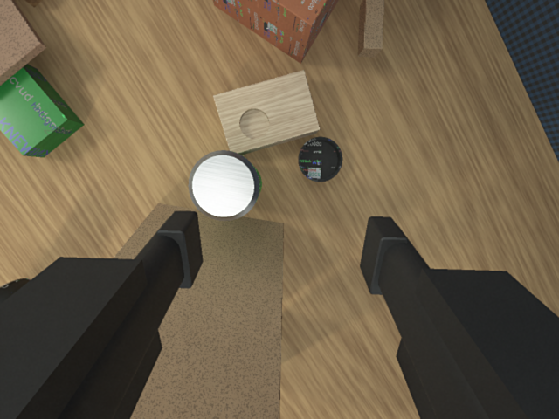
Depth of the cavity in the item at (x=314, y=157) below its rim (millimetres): 9 mm
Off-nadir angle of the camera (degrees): 7°
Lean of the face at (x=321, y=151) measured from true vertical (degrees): 90°
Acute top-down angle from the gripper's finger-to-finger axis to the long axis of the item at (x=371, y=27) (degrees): 89°
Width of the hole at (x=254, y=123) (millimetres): 33 mm
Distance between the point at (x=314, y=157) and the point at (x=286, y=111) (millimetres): 64 mm
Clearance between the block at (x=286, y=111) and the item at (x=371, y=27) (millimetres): 72 mm
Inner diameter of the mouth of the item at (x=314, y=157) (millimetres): 48 mm
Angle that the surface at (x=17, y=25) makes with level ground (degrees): 16°
